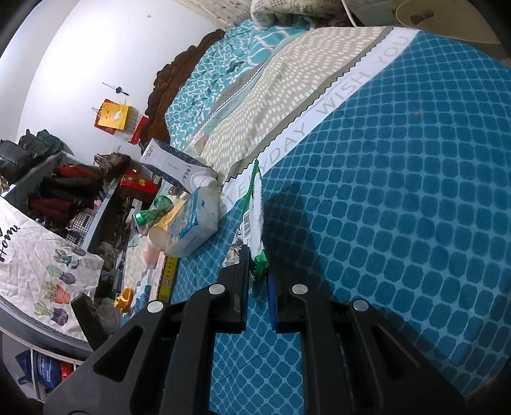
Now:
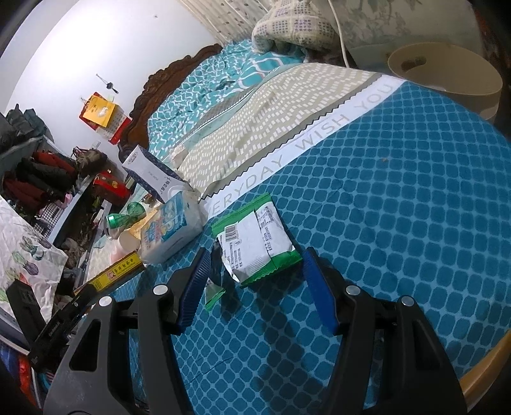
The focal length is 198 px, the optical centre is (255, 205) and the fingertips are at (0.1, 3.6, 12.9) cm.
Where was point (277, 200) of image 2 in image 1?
[305, 172]
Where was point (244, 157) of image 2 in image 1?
[265, 132]
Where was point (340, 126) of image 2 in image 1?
[361, 84]
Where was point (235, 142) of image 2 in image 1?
[254, 119]
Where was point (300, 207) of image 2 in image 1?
[332, 175]
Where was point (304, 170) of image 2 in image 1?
[330, 135]
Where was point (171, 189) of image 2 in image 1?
[194, 176]
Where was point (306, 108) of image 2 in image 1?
[321, 72]
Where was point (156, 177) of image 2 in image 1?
[177, 167]
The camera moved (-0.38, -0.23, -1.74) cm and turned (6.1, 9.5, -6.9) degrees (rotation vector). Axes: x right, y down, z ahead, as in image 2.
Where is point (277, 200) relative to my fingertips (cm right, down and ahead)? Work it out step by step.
Same point in image 1: (305, 172)
Lens distortion: small
Without the rotation = (305, 172) rotated by (-6.1, -9.5, 6.9) degrees = (273, 198)
Disparity in x = 273 − 277 = -4 px, too small to triangulate
Estimated depth ≈ 17.8 cm
Right of the camera = (x − centre x) × depth / focal length = (277 − 255) × 17.8 / 198 = 2.0 cm
Down from the camera = (y − centre y) × depth / focal length = (200 − 205) × 17.8 / 198 = -0.4 cm
Offset = (right, down, depth) − fingertips = (2.0, -0.4, 17.8) − (0.1, 3.6, 12.9) = (1.9, -4.0, 4.9) cm
Between the fingers? no
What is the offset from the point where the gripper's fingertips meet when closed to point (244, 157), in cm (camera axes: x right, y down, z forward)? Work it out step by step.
Same point in image 1: (265, 132)
Lens distortion: small
Without the rotation = (265, 132) rotated by (-6.1, -9.5, 6.9) degrees = (240, 155)
Disparity in x = 240 − 244 = -4 px, too small to triangulate
Estimated depth ≈ 26.8 cm
Right of the camera = (x − centre x) × depth / focal length = (244 − 255) × 26.8 / 198 = -1.5 cm
Down from the camera = (y − centre y) × depth / focal length = (157 − 205) × 26.8 / 198 = -6.5 cm
Offset = (right, down, depth) − fingertips = (-1.5, -6.5, 26.8) − (0.1, 3.6, 12.9) = (-1.6, -10.1, 13.9) cm
Between the fingers? no
